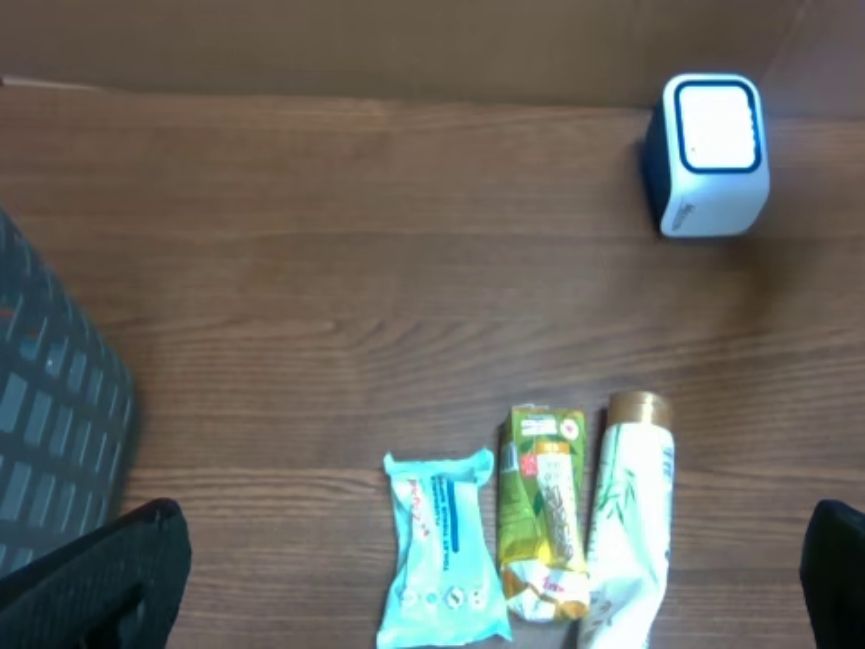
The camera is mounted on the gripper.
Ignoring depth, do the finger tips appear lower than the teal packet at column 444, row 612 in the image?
no

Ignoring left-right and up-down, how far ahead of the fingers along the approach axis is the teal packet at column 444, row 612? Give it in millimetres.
about 179 millimetres

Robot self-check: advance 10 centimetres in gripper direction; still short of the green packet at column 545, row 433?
yes

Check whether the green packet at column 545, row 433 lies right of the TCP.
yes

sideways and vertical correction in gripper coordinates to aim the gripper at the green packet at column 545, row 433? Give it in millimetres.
40 millimetres to the right and 169 millimetres down

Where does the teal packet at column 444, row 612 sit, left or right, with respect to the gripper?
left

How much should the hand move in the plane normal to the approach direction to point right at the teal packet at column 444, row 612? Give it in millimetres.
26 millimetres to the left and 250 millimetres down

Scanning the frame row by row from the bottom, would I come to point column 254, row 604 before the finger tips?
yes

